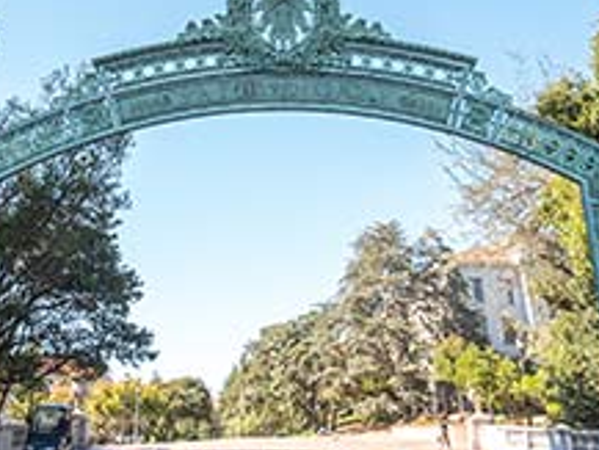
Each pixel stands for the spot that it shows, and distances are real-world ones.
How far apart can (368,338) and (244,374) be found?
1327 inches

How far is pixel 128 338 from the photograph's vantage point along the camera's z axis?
2675 centimetres

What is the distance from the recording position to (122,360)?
1064 inches

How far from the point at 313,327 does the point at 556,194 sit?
45437 mm

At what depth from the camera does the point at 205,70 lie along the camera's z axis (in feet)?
26.4

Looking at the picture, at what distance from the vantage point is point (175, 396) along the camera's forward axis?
72.4m

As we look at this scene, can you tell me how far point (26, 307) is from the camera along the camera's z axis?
23112mm

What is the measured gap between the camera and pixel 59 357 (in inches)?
1048

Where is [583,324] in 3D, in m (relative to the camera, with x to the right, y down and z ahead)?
(7.77, 2.56, 21.75)

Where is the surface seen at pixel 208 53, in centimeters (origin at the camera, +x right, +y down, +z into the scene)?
(-102, -192, 809)

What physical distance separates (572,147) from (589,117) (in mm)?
10282

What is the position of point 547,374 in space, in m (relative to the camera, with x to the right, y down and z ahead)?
(7.43, 4.30, 24.00)

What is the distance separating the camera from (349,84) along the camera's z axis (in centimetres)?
815

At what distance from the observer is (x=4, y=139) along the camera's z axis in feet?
25.1

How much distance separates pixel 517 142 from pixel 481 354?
2872cm

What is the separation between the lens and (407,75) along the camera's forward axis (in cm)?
809

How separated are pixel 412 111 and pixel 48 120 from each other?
390 cm
